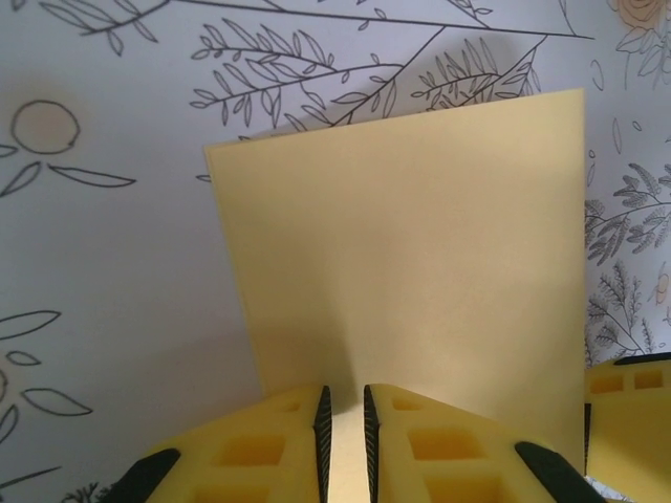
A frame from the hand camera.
Out of the surface at (x=95, y=103) and the sheet located at (x=419, y=262), the one further from the camera is the sheet located at (x=419, y=262).
Out of the surface at (x=339, y=58) and the surface at (x=529, y=292), the one further from the camera is the surface at (x=529, y=292).
Out of the surface at (x=281, y=451) and the surface at (x=466, y=47), the one further from the camera is the surface at (x=466, y=47).
The z-distance from the camera to the surface at (x=329, y=25) is 8.2 centimeters.
